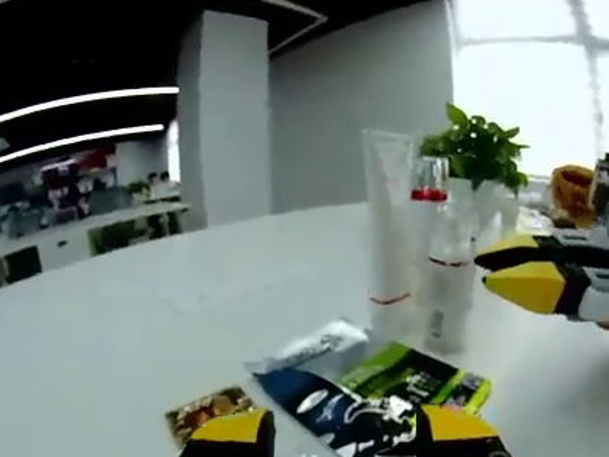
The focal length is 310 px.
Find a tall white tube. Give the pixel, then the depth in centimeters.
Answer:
(389, 231), 26.3 centimeters

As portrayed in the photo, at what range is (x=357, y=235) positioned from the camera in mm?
701

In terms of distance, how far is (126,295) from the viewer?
41.6 centimetres

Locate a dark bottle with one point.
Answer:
(605, 170)

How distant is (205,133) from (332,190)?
1383 millimetres

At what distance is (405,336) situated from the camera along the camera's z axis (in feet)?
0.862

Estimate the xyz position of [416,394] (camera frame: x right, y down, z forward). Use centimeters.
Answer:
(7.6, 11.3, 18.0)

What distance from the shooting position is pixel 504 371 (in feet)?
0.620

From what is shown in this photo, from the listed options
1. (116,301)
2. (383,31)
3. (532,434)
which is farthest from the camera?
(383,31)

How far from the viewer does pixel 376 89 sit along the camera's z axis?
2.608 m

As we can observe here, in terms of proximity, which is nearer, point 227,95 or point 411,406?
point 411,406

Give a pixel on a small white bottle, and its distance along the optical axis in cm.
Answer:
(447, 295), 22.3 cm

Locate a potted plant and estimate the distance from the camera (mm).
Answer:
[482,145], 815 mm

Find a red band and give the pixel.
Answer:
[430, 194]

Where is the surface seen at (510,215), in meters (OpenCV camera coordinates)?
(0.612, -0.058, 0.782)

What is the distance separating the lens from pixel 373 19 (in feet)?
8.110

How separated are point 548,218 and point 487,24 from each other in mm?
1909

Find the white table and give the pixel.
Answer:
(75, 368)

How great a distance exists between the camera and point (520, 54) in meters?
1.635

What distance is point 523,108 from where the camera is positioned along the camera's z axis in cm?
173.0

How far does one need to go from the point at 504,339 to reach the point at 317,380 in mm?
182

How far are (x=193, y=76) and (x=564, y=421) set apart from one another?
3114 mm

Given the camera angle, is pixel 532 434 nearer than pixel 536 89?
Yes
